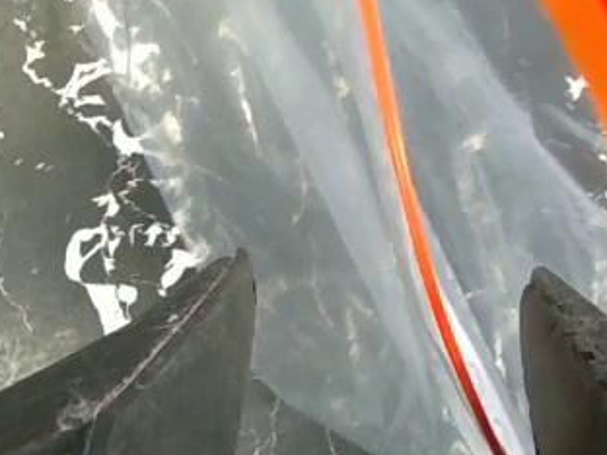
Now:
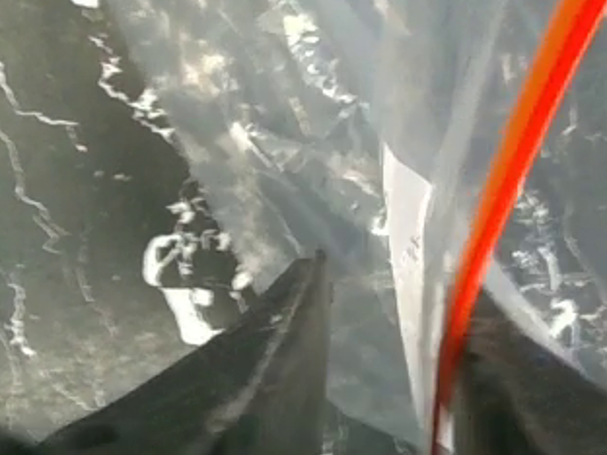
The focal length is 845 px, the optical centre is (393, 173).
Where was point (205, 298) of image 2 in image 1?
[130, 295]
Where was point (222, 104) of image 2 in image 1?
[153, 94]
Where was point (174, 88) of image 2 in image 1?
[103, 76]
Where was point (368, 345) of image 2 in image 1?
[304, 344]
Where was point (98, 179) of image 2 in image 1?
[18, 168]
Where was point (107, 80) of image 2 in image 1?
[31, 65]
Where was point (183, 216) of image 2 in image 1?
[109, 209]
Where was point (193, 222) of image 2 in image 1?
[120, 216]
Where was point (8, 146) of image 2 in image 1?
out of view
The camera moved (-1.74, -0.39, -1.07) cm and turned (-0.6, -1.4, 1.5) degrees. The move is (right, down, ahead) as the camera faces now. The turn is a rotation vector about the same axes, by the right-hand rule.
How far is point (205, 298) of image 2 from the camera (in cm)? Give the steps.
In image 1: (130, 295)
Lens distortion: small
Without the rotation = (130, 295) rotated by (0.6, 1.4, -1.5) degrees = (156, 292)
Shift in x = 156 - 205 = -49 px
Pixels from centre = 156 - 393 = -237 px
Depth = (focal length * move right - pixels from centre * move ahead) / shift = (845 * (-1.74) - (-237) * (-1.07)) / (-49) = (-1470.3 - 253.59) / (-49) = -1723.89 / (-49) = 35.2 cm
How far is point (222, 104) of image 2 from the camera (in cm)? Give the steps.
In image 1: (153, 94)
Lens distortion: small
Without the rotation = (153, 94) rotated by (0.6, 1.4, -1.5) degrees = (173, 92)
Shift in x = 173 - 222 = -49 px
Pixels from centre = 173 - 393 = -220 px
Depth = (focal length * move right - pixels from centre * move ahead) / shift = (845 * (-1.74) - (-220) * (-1.07)) / (-49) = (-1470.3 - 235.4) / (-49) = -1705.7 / (-49) = 34.8 cm
